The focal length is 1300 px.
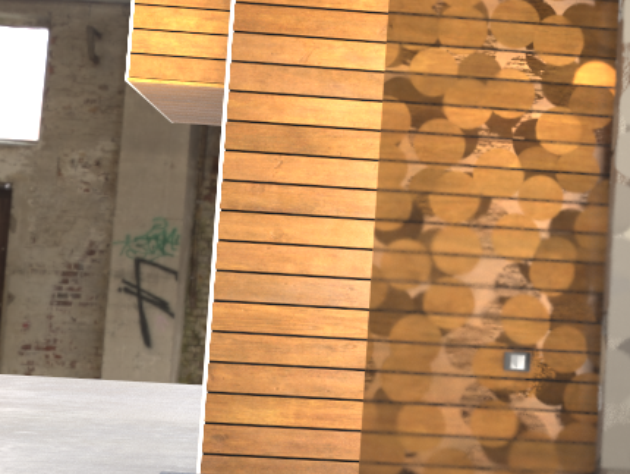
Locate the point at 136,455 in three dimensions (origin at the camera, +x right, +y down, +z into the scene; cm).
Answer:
(-119, 148, 905)

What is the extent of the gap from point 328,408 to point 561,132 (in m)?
4.55

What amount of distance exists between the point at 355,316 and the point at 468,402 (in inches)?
177

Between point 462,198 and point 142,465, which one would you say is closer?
point 462,198

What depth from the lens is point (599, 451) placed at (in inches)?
51.7

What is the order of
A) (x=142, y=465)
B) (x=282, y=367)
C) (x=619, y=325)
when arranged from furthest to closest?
(x=142, y=465) → (x=282, y=367) → (x=619, y=325)

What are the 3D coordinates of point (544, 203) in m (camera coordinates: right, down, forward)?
(0.24, -0.03, 1.33)

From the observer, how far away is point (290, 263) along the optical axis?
19.1 ft

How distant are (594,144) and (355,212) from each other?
4501 mm

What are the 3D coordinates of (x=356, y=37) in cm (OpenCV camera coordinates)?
(19, -90, 587)

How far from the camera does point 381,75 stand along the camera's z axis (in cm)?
586

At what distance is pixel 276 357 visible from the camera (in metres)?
5.81

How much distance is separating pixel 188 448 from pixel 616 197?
335 inches

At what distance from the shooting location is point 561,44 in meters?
1.34

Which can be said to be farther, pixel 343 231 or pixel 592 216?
pixel 343 231

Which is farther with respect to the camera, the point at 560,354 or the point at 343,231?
the point at 343,231

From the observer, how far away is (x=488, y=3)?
4.40 feet

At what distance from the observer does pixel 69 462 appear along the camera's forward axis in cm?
852

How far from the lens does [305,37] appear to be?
5901 mm

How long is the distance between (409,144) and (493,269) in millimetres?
155

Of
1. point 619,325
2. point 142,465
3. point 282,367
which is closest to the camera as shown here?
point 619,325

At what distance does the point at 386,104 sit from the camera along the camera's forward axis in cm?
134

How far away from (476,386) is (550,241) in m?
0.17
